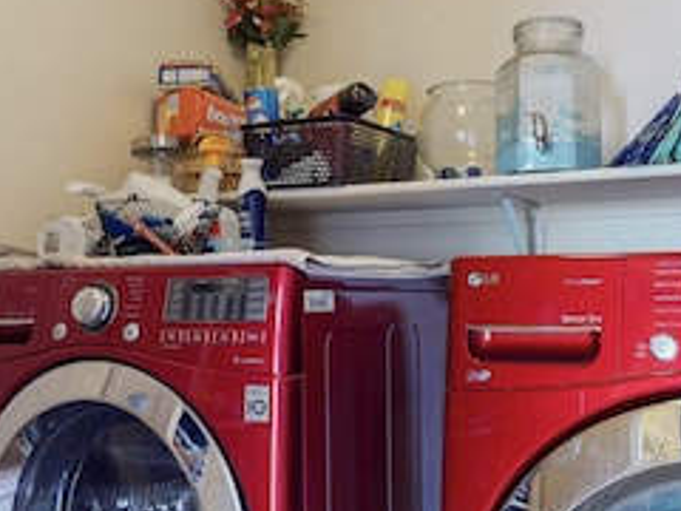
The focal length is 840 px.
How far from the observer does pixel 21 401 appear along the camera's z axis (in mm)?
1364

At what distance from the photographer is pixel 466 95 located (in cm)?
196

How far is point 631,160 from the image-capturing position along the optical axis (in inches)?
65.1

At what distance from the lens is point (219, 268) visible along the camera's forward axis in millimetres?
1265

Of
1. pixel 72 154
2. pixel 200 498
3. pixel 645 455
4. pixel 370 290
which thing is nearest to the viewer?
pixel 645 455

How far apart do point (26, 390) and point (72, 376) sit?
109mm

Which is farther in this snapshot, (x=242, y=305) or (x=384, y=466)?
(x=384, y=466)

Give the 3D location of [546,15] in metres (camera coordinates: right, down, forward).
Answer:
(0.46, -0.55, 1.99)

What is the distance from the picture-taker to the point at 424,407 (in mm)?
1668

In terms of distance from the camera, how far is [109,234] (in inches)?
60.1

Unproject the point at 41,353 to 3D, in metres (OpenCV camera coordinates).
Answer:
(-0.51, 0.17, 1.37)

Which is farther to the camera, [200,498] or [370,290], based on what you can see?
[370,290]

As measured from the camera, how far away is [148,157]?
1.94m

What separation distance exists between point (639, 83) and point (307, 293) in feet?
3.49

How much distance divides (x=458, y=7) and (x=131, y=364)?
4.24ft

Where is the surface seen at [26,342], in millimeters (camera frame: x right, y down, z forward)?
(-538, 149, 1389)

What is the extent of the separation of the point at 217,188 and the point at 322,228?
478 millimetres

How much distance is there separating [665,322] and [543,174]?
0.64 meters

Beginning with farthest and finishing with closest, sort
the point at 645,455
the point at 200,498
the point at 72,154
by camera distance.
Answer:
the point at 72,154
the point at 200,498
the point at 645,455

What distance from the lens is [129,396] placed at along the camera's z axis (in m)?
1.27

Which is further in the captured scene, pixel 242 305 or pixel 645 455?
pixel 242 305

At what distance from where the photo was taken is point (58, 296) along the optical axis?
137 centimetres

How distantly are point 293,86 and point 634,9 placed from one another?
78 centimetres
